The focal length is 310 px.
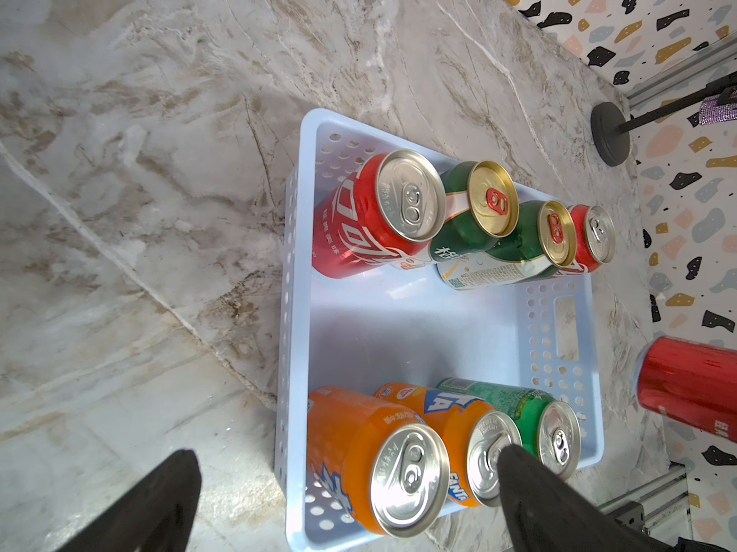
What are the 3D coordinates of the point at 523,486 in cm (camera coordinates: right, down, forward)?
(4.0, 5.2, 8.2)

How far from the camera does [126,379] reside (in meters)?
0.191

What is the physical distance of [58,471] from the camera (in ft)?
0.549

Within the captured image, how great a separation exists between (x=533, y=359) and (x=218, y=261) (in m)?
0.363

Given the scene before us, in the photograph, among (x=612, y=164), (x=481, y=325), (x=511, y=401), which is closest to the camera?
(x=511, y=401)

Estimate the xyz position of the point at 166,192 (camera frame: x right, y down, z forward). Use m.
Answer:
(-0.148, -0.057, 0.218)

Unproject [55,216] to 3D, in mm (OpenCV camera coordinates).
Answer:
(-198, -35, 183)

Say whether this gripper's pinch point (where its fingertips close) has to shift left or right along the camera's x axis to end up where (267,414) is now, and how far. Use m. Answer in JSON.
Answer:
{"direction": "left", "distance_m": 0.073}

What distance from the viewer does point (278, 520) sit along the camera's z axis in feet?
0.752

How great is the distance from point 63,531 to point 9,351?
4.12 inches

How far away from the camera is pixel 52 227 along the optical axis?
0.182 meters

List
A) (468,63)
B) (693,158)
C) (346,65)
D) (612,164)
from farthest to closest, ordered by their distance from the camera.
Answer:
1. (693,158)
2. (612,164)
3. (468,63)
4. (346,65)

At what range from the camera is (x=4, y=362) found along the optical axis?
0.531 ft

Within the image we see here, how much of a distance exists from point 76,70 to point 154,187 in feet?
0.274

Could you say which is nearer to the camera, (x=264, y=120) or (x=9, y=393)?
(x=9, y=393)

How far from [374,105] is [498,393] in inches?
11.32

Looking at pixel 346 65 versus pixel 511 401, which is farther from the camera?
pixel 346 65

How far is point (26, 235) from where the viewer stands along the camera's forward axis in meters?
0.174

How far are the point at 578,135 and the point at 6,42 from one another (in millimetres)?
702

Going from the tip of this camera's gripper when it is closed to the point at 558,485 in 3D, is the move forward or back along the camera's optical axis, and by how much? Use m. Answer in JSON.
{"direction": "back", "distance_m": 0.018}

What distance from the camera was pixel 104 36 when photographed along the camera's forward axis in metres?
0.211

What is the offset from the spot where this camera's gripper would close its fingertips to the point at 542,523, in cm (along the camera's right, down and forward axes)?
(4.8, 0.1, -1.9)

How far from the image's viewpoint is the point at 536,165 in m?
0.484

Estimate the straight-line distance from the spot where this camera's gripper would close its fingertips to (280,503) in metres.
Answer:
0.189

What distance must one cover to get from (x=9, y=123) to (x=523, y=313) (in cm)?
48.4

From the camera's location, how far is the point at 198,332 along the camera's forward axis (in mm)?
217

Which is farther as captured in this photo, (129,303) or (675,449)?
(675,449)
